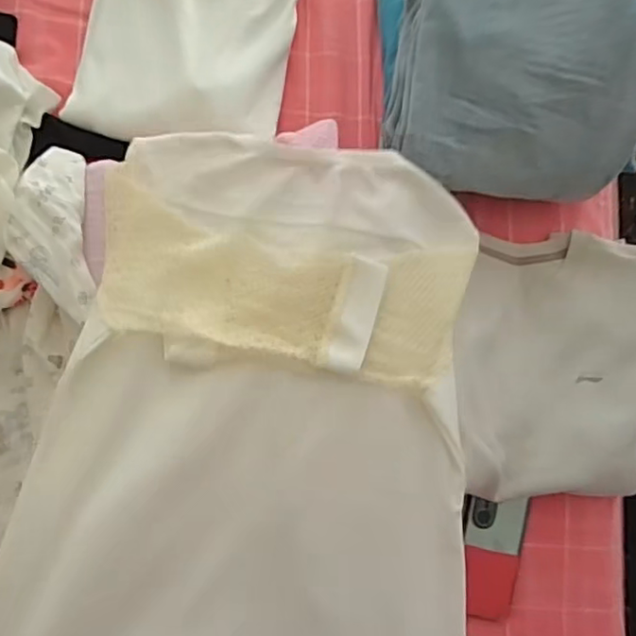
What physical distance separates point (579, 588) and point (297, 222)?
1.906ft

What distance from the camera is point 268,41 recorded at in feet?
2.521

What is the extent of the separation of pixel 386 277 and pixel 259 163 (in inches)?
7.18

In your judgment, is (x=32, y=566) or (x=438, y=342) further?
(x=438, y=342)

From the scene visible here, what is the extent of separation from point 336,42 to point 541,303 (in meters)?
0.433

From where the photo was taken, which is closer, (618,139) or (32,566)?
(32,566)

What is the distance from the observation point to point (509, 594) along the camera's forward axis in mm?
721

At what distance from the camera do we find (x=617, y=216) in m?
1.566

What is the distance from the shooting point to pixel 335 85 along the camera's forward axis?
2.675ft

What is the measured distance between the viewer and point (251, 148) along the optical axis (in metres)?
0.652

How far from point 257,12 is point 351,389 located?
1.608 ft

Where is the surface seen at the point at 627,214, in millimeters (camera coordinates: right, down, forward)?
(716, -223, 1514)

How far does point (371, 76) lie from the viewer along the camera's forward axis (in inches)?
32.53

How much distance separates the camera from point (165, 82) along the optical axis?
0.708 meters

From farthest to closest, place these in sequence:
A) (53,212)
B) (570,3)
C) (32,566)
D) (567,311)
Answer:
(567,311)
(570,3)
(53,212)
(32,566)

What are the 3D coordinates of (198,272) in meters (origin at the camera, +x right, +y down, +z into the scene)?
(-0.129, -0.043, 0.616)

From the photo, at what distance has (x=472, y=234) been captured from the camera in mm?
708

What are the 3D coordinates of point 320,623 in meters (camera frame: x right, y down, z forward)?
(0.002, 0.302, 0.537)

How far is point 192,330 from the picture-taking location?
586 mm

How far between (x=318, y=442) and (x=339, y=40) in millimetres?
545

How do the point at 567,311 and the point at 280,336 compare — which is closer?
the point at 280,336

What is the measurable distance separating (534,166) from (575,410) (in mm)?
297

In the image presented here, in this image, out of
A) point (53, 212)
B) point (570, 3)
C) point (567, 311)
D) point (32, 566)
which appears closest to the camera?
point (32, 566)
